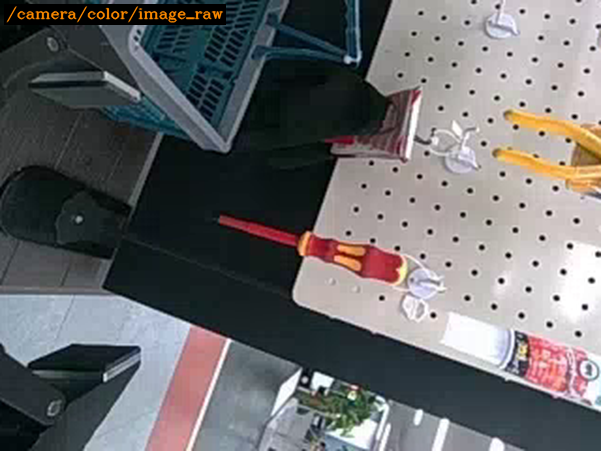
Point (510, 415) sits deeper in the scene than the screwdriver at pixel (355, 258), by 70 millimetres.
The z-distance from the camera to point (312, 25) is 541 millimetres.
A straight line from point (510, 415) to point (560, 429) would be 53 millimetres long.
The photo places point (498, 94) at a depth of 462 millimetres.
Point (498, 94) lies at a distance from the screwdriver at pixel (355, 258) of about 275 millimetres.
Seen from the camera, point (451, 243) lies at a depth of 445 millimetres.
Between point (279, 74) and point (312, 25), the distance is 99 millimetres.
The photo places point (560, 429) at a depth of 425 millimetres.
